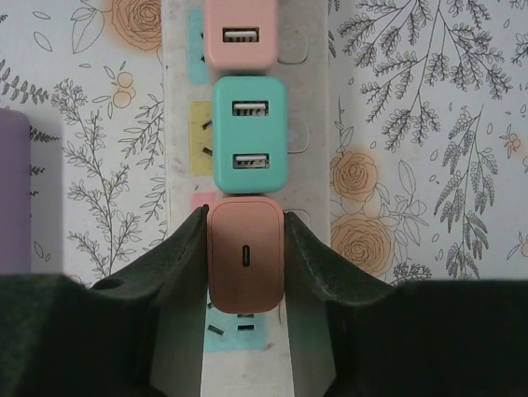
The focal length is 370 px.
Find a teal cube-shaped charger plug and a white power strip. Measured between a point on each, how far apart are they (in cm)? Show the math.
Teal cube-shaped charger plug: pixel (248, 103), depth ~ 12.4 cm
White power strip: pixel (243, 373), depth ~ 17.5 cm
Difference in the image plane ~ 12.0 cm
Depth difference = 17.5 - 12.4 = 5.1 cm
Distance = sqrt(difference in the image plane**2 + depth difference**2) = sqrt(12.0**2 + 5.1**2) = 13.0 cm
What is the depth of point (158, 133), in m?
0.20
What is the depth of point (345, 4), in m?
0.20
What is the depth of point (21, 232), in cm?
18.5
